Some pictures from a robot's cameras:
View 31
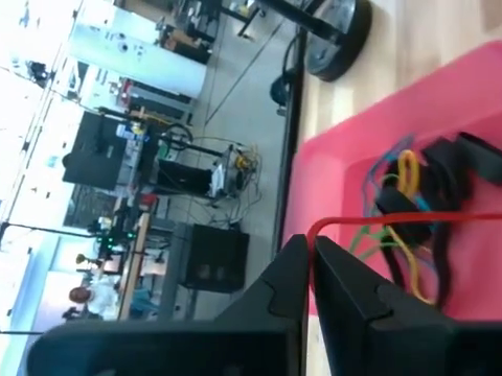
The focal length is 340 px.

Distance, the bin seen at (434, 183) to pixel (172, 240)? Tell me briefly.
The distance is about 2.92 m.

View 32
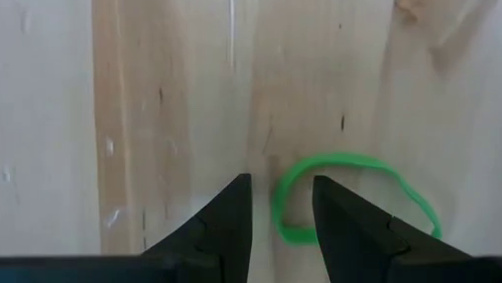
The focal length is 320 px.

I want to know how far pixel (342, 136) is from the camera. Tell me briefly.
0.11 m.

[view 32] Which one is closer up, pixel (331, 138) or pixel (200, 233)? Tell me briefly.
The nearer one is pixel (200, 233).

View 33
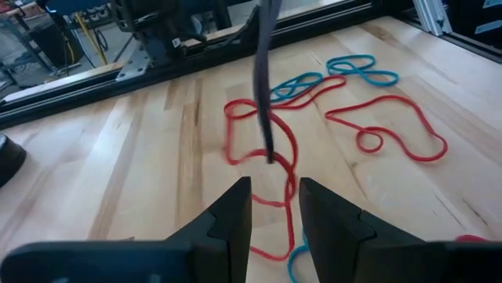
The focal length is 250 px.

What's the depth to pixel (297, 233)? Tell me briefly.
0.17 m from the camera.

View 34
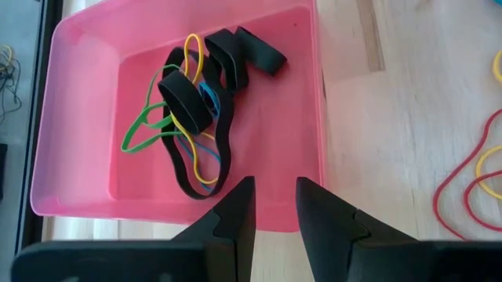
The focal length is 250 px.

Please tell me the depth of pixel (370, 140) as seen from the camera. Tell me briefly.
It's 0.18 m away.

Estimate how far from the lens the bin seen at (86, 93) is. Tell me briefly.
Somewhere near 0.27 m.

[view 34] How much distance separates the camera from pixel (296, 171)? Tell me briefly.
0.20 m.

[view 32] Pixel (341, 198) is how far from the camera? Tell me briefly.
It's roughly 0.09 m from the lens.

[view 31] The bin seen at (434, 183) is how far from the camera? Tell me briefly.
Its depth is about 0.26 m.

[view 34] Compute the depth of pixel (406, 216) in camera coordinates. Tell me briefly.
I'd estimate 0.16 m.

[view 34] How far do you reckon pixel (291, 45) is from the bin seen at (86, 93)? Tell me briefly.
It's about 0.22 m.

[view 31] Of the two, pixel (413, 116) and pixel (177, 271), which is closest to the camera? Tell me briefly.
Pixel (413, 116) is closer to the camera.

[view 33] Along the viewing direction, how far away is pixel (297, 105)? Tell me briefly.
Roughly 0.27 m from the viewpoint.

